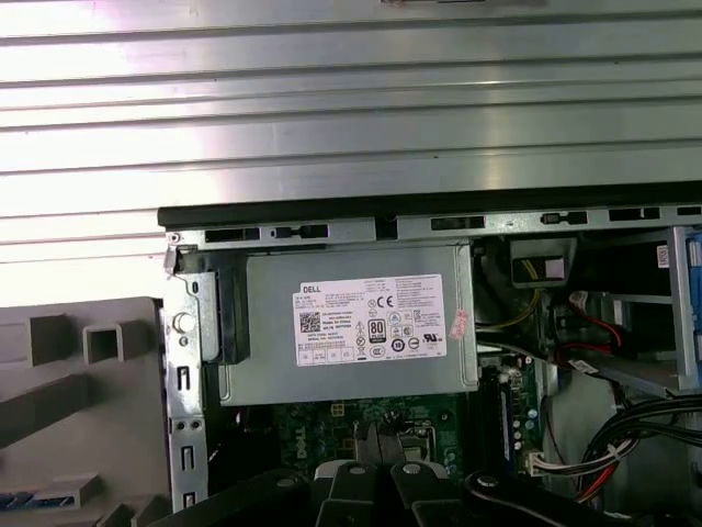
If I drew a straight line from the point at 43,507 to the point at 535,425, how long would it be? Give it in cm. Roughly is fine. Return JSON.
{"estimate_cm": 40}
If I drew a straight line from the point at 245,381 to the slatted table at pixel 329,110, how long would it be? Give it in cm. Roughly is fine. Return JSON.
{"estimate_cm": 26}
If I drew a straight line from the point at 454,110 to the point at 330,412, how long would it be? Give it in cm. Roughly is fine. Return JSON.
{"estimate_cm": 28}
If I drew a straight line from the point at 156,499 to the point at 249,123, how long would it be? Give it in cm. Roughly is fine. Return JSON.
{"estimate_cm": 33}
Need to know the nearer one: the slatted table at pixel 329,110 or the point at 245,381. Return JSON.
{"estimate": "point at 245,381"}
